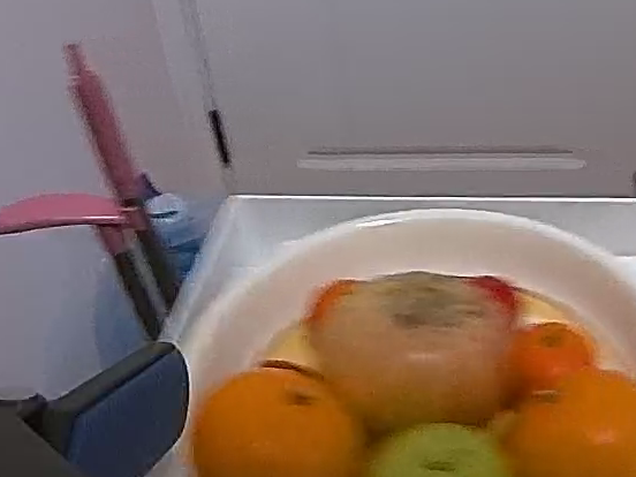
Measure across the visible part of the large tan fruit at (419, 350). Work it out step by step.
Physical size ≈ 6.7 cm
Edge pixels: (319, 357), (508, 345)
Size in the image = √((508 − 319)² + (357 − 345)²) = 189 px
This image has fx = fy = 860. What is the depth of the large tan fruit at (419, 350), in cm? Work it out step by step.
Distance from the camera = focal length × physical size ÷ size in the image = 860 × 6.7 ÷ 189 = 30.5 cm
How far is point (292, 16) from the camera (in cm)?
131.1
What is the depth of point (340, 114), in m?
1.41
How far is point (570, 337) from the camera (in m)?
0.33
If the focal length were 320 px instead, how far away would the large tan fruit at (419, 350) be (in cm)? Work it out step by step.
Distance from the camera = focal length × physical size ÷ size in the image = 320 × 6.7 ÷ 189 = 11.3 cm
